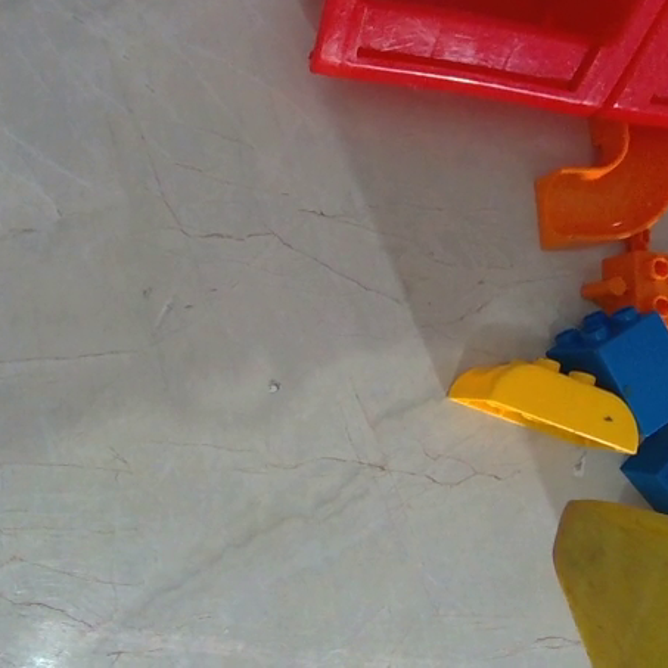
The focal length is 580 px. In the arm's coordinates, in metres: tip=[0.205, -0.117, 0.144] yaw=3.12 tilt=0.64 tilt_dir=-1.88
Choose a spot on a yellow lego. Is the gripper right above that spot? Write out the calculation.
Yellow lego: at (555, 403)
Where the gripper would land: (191, 461)
Offset right in the image ≈ 0.130 m
Offset up in the image ≈ 0.021 m
Image right, in the arm's axes = (cos(yaw), sin(yaw)) = (cos(3.12), sin(3.12)) = (-1.000, 0.022)
Image up, in the arm's axes = (-sin(yaw), cos(yaw)) = (-0.022, -1.000)
Move = offset right × image right + offset up × image up = 0.130 × (-1.000, 0.022) + 0.021 × (-0.022, -1.000) = (-0.130, -0.018) m
Goal = tip + move = (0.205, -0.117) + (-0.130, -0.018) = (0.075, -0.135) m
Length of the move = √((-0.130)² + (-0.018)²) = 0.131 m
Lined up (within 0.02 m)? 0.131 ≥ 0.02, so no
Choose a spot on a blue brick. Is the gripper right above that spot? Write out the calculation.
Blue brick: at (627, 350)
Where the gripper would land: (191, 461)
Offset right in the image ≈ 0.162 m
Offset up in the image ≈ 0.041 m
Image right, in the arm's axes = (cos(yaw), sin(yaw)) = (cos(3.12), sin(3.12)) = (-1.000, 0.022)
Image up, in the arm's axes = (-sin(yaw), cos(yaw)) = (-0.022, -1.000)
Move = offset right × image right + offset up × image up = 0.162 × (-1.000, 0.022) + 0.041 × (-0.022, -1.000) = (-0.163, -0.037) m
Goal = tip + move = (0.205, -0.117) + (-0.163, -0.037) = (0.042, -0.154) m
Length of the move = √((-0.163)² + (-0.037)²) = 0.167 m
Lined up (within 0.02 m)? 0.167 ≥ 0.02, so no
